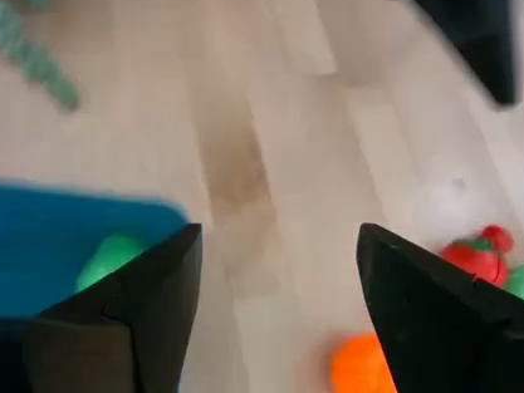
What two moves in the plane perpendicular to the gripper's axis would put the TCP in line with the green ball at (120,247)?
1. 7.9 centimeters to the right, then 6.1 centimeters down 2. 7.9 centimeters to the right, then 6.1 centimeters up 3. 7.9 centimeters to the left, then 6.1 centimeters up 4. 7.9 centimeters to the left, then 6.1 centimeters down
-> 4
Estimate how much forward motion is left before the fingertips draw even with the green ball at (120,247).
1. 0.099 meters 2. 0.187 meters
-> 1
